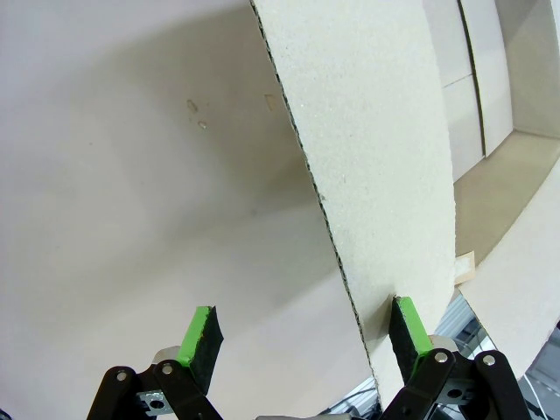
Measured from the camera, is the spot at pixel (466, 270) farther than the spot at pixel (140, 26)? Yes
distance camera the spot at pixel (421, 262) Depth: 15.9 cm.
Given the spot at pixel (346, 334) and the spot at pixel (247, 66), return the one closer to the camera. The spot at pixel (247, 66) is the nearer one.
Camera-to-spot at pixel (266, 399) range? About 33.3 cm from the camera.
Under 50 cm from the camera, the spot at pixel (260, 110)? Yes
How far apart, point to point, are the spot at pixel (247, 66) and the spot at pixel (260, 110)? The distance is about 3.4 cm.
